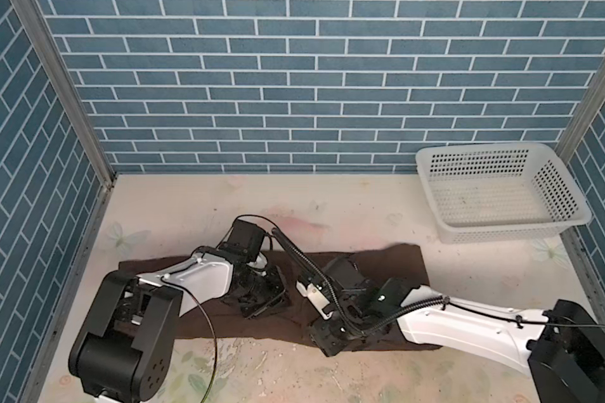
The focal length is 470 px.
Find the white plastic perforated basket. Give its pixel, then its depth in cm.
(483, 192), 120.0 cm
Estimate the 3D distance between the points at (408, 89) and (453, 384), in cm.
64.0
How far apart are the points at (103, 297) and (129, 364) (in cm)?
8.4
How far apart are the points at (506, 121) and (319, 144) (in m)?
0.465
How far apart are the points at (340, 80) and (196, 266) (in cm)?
59.4
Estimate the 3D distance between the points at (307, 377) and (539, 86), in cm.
82.5
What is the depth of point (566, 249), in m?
1.104
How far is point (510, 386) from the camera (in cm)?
88.5
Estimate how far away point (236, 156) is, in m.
1.232
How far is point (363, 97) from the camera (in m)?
1.081
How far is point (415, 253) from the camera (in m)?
1.040
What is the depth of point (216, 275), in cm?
67.1
